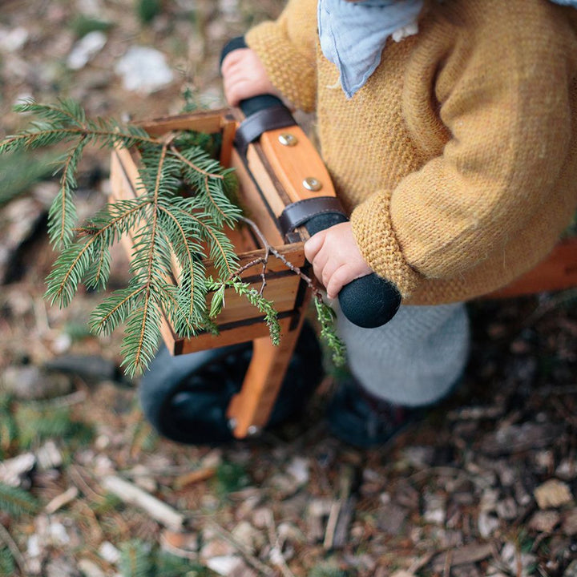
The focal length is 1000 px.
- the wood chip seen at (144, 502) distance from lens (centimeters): 107
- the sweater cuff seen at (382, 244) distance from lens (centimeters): 75
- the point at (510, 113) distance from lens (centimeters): 69
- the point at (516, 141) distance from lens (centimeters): 70
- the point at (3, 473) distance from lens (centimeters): 108
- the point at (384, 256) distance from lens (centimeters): 75
